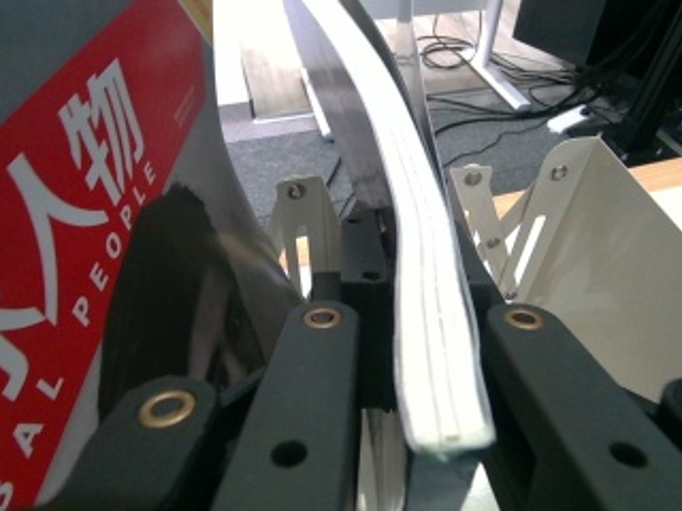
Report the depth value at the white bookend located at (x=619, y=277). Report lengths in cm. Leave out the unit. 22.5
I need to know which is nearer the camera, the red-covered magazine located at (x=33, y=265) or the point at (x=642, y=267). red-covered magazine located at (x=33, y=265)
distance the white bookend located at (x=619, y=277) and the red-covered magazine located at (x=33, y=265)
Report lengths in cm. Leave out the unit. 24.0
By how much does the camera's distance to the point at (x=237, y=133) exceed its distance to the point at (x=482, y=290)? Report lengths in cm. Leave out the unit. 162.1
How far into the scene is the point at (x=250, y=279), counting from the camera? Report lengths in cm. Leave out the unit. 21.8
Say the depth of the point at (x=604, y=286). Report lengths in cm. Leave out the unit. 23.9
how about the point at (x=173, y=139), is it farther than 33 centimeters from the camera no
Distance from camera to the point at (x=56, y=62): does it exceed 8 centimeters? yes
